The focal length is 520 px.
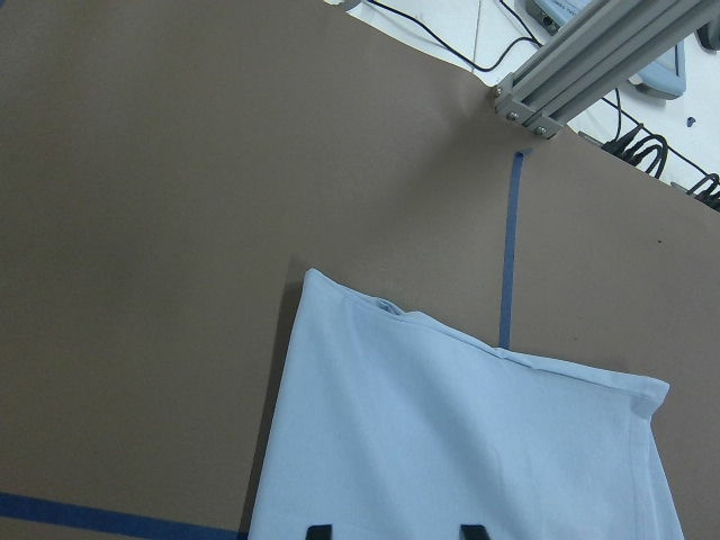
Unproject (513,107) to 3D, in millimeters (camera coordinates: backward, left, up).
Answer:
(-462, -135, 146)

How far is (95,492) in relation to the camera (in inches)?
10.36

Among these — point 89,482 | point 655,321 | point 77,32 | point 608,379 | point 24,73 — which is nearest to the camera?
point 89,482

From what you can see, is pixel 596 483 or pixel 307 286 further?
pixel 596 483

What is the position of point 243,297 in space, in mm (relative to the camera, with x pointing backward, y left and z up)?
(-327, 73, -15)

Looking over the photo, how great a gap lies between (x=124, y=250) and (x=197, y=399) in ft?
0.318

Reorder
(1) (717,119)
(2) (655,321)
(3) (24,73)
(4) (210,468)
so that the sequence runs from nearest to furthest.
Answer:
1. (4) (210,468)
2. (3) (24,73)
3. (2) (655,321)
4. (1) (717,119)

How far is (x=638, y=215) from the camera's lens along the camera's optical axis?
525 millimetres

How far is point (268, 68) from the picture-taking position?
38.9 centimetres

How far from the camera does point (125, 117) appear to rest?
0.331 meters

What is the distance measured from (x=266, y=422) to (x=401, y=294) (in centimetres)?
13.1

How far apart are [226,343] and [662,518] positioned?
367mm

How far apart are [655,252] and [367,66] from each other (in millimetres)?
335

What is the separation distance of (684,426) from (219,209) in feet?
1.422

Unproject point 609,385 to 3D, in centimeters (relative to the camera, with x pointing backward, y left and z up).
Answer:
(-43.4, -20.6, -9.3)

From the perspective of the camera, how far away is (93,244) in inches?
11.80

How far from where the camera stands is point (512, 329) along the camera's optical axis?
0.411 meters

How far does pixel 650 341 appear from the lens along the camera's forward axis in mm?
475

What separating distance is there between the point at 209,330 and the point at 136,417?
0.062m

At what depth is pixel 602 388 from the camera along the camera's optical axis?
0.431 metres

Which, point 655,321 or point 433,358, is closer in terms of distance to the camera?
point 433,358

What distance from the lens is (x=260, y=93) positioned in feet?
1.244

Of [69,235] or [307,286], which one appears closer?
[69,235]
